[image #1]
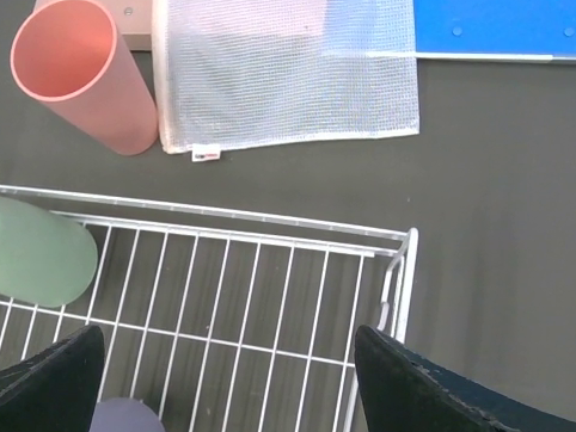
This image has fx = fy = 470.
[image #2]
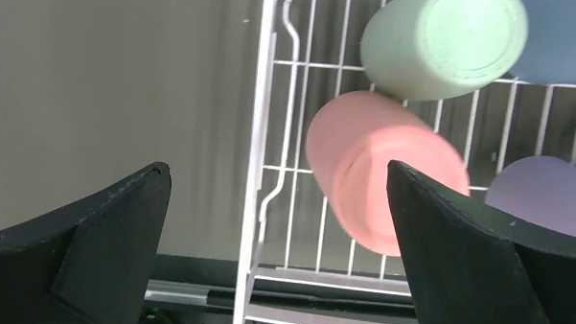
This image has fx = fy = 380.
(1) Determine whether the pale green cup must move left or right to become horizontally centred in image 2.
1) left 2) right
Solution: 1) left
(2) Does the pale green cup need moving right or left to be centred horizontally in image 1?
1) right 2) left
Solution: 1) right
